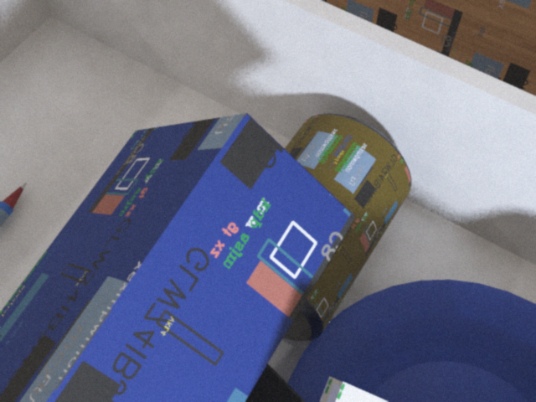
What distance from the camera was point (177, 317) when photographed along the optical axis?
254 mm

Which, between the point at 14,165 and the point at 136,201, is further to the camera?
the point at 14,165

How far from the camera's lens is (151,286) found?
0.815ft

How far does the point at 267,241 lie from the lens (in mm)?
273

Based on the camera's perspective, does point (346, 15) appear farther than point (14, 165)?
No

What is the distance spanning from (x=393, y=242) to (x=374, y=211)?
6.6 cm

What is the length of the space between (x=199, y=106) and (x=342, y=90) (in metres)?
0.121

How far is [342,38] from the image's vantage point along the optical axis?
1.247 ft

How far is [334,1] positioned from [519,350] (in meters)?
0.525

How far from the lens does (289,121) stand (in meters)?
0.466

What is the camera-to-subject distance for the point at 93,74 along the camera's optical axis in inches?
19.98

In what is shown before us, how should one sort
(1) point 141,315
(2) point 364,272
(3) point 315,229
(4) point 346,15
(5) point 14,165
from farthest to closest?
(5) point 14,165 > (2) point 364,272 > (4) point 346,15 > (3) point 315,229 > (1) point 141,315

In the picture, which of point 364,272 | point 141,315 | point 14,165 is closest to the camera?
point 141,315

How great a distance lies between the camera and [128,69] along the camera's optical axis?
0.510 m

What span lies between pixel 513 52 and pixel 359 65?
410 mm

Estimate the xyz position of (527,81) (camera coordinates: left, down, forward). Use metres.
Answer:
(-0.271, -0.125, 0.757)

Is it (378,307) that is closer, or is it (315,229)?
(315,229)

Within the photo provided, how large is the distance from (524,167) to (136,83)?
266mm

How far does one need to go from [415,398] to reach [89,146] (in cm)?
25.8

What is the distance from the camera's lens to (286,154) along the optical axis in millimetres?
277

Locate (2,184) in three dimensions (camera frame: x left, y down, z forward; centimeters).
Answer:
(16.8, -1.0, 45.9)

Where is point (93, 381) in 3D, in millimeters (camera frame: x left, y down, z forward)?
(57, 59, 238)

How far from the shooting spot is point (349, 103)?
16.45 inches
